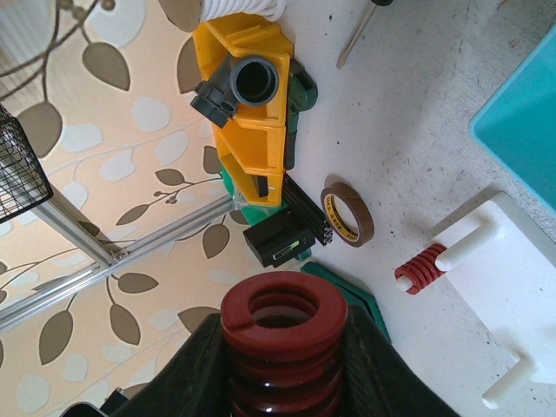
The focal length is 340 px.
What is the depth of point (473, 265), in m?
0.308
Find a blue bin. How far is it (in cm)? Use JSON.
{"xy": [514, 126], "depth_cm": 17.6}
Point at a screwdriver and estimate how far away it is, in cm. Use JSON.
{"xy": [348, 45], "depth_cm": 33.1}
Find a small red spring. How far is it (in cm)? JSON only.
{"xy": [421, 269], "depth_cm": 32.1}
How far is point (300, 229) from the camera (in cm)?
66.3
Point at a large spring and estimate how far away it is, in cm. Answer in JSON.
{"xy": [284, 319], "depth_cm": 9.9}
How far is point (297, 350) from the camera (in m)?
0.073
